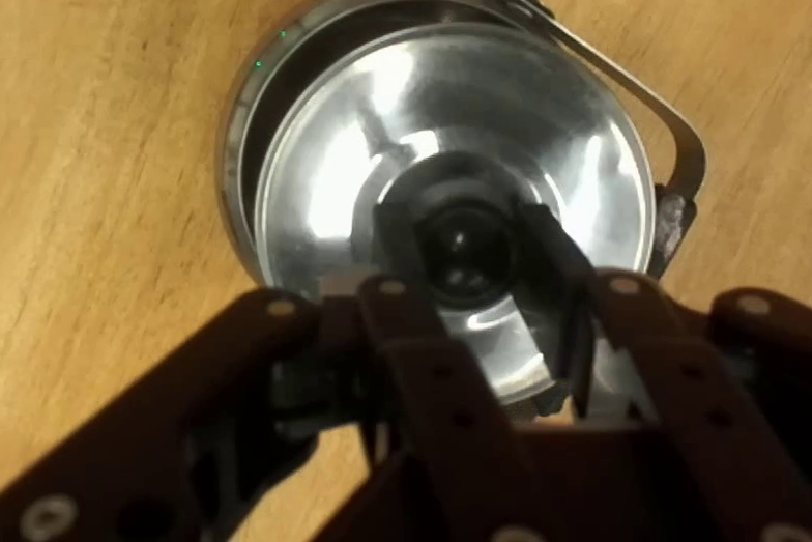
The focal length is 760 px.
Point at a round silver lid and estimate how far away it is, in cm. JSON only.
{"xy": [465, 89], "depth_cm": 17.6}
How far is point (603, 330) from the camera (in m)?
0.120
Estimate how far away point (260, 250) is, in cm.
18.7
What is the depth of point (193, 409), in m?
0.095
